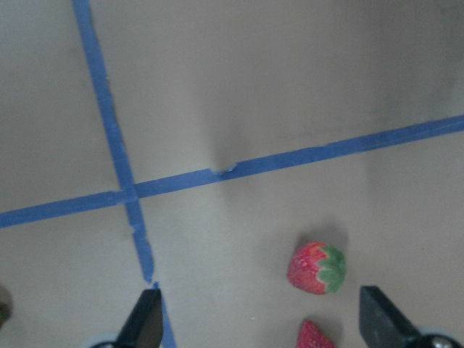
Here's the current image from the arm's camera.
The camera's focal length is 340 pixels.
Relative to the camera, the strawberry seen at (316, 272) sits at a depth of 19.4 cm.
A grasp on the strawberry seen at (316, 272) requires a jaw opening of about 3.1 cm.
